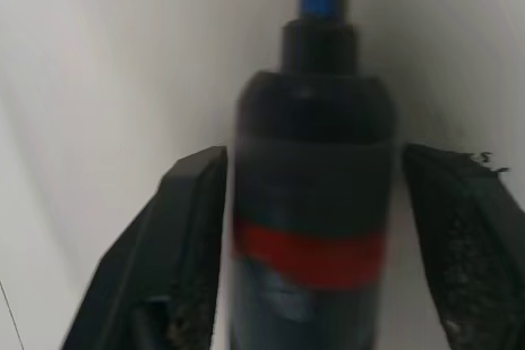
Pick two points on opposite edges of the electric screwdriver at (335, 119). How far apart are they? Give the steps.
Actual size ≈ 3.2 cm
Endpoints: (236, 115), (395, 123)
Size in the image = √((395 - 236)² + (123 - 115)²) = 159 px
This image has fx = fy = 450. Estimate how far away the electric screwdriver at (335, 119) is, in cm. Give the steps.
Distance = focal length × actual size / size in the image = 450 × 3.2 / 159 = 9.1 cm
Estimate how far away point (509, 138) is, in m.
0.091
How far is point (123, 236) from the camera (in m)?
0.069
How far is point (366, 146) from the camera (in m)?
0.083
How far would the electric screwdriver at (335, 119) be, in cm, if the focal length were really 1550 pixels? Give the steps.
Distance = focal length × actual size / size in the image = 1550 × 3.2 / 159 = 31.2 cm
